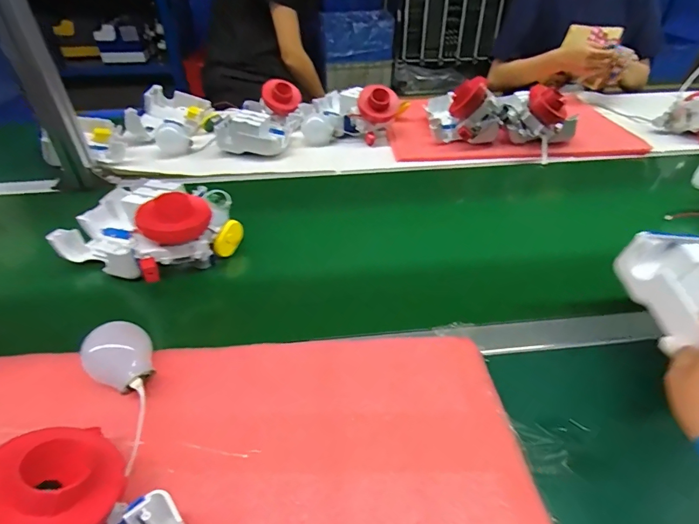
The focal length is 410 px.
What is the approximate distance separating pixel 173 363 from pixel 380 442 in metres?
0.227

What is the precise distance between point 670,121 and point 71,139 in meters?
1.177

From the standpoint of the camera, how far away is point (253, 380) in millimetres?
416

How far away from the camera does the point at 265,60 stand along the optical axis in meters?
1.296

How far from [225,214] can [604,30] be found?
1.161m

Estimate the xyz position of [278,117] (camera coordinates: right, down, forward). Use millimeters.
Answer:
(-166, -336, 960)

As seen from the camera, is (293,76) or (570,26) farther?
(293,76)

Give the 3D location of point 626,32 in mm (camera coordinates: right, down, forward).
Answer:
(757, -627, 1132)

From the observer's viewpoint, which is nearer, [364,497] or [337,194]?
[364,497]

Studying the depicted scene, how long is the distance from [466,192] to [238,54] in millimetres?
846

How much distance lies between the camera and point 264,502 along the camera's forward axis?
1.102ft

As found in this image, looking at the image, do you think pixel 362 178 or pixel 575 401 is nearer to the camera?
pixel 575 401

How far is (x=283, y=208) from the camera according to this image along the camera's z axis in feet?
2.395

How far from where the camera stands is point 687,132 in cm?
90.6

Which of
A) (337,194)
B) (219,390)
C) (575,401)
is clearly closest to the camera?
(219,390)

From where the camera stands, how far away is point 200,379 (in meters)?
0.416

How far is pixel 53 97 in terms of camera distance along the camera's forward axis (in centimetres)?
62.6

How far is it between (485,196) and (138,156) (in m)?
0.729

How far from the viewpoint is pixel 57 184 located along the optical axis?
740 mm

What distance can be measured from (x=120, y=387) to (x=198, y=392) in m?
0.068

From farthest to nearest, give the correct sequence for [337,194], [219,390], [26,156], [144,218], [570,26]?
[570,26]
[26,156]
[337,194]
[144,218]
[219,390]

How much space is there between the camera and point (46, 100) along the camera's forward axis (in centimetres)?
63.4

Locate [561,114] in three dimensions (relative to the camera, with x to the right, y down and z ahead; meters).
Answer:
(0.423, -0.296, 0.827)
